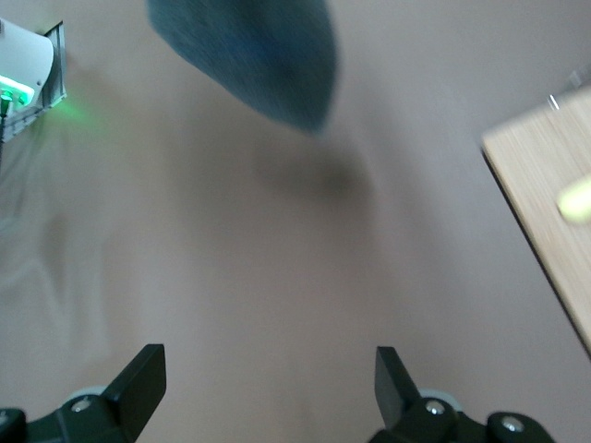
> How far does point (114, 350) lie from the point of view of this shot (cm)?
The depth is 48.4 cm.
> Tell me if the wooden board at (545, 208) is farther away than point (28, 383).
No.
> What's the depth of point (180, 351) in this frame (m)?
Roughly 0.438 m.
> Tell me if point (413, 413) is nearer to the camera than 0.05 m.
No.
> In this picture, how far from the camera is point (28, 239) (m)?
0.615 m from the camera.
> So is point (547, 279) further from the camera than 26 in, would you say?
No.
